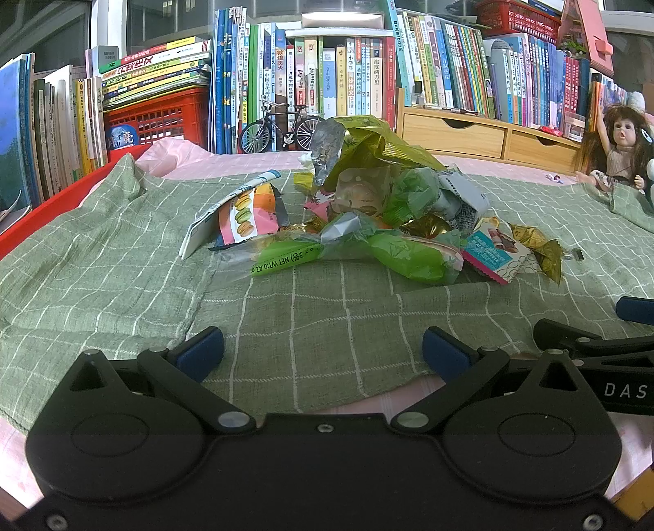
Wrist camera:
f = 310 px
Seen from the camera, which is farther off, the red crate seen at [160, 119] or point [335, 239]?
Probably the red crate seen at [160, 119].
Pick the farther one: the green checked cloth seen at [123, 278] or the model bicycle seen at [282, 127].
Farther: the model bicycle
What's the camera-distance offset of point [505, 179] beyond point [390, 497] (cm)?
It's 38.8cm deeper.
